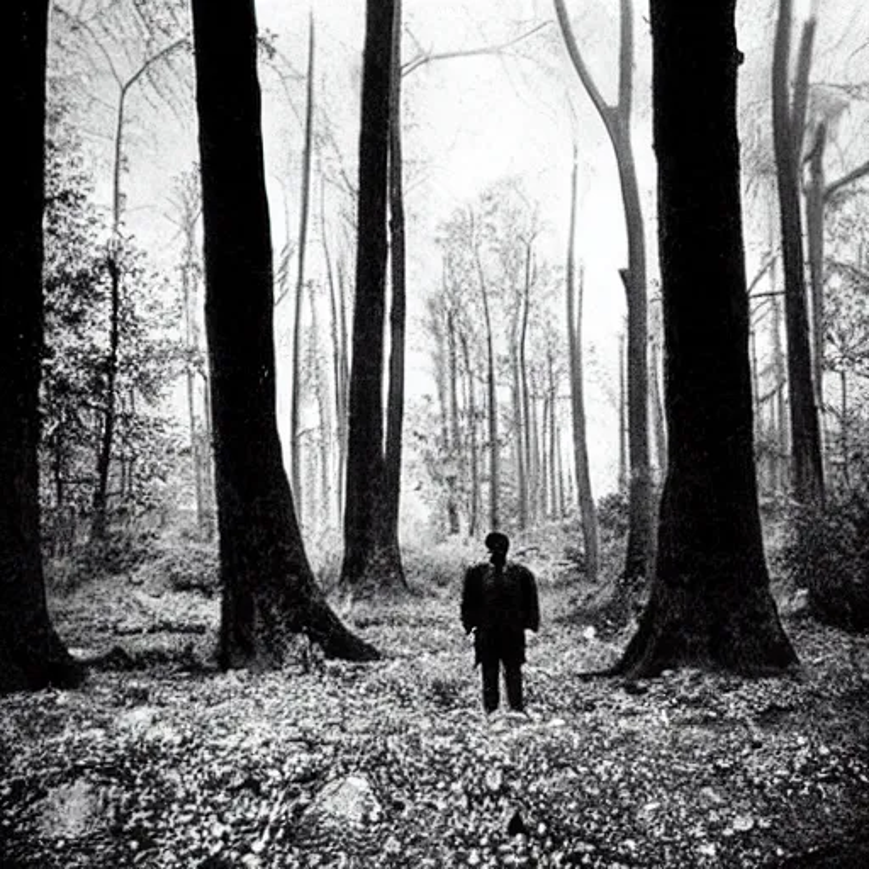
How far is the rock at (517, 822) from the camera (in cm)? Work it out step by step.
Opposite edges: (515, 811), (515, 836)
Actual size ~ 13.5 cm
Size in pixels = 836 - 811 = 25 px
Focal length ~ 740 px
Distance = focal length * actual size / size in pixels = 740 * 13.5 / 25 = 399.6 cm
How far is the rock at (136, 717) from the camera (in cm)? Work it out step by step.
Opposite edges: (118, 720), (159, 716)
Actual size ~ 27.3 cm
Size in pixels = sqrt((159 - 118)**2 + (720 - 716)**2) = 41 px
Distance = focal length * actual size / size in pixels = 740 * 27.3 / 41 = 492.7 cm
